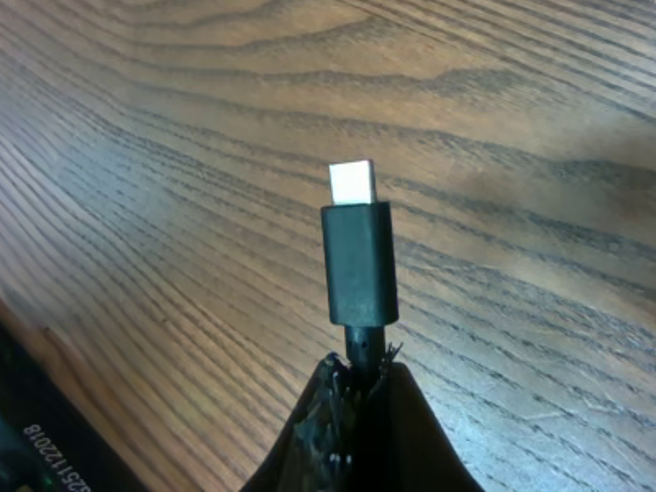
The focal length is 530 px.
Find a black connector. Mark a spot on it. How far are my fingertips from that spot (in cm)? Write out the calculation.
Where the fingertips would meet: pixel (376, 390), depth: about 9.5 cm
Black connector: pixel (358, 222), depth: about 8.9 cm
Forward = object depth - fingertip depth = 8.9 - 9.5 = -0.6 cm
Right of the fingertips: about -0.3 cm
Down from the fingertips: about -3.0 cm
Total distance = sqrt(forward^2 + right^2 + down^2) = sqrt((-0.6)^2 + (-0.3)^2 + (-3.0)^2) = 3.1 cm
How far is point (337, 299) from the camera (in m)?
0.09
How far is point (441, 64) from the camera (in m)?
0.15
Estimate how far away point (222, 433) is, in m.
0.20
